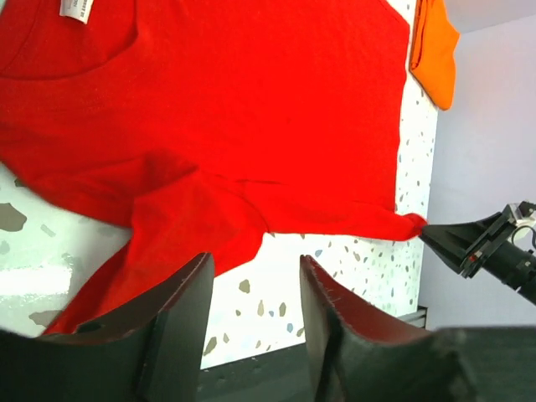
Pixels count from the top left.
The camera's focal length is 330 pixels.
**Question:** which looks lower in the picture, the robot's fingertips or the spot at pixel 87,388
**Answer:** In the picture, the spot at pixel 87,388 appears lower than the robot's fingertips.

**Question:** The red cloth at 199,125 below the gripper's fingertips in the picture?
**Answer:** No.

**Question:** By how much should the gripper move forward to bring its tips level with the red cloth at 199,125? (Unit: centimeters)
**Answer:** Looks like 17.0 centimeters.

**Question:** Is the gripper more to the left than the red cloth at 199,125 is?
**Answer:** no

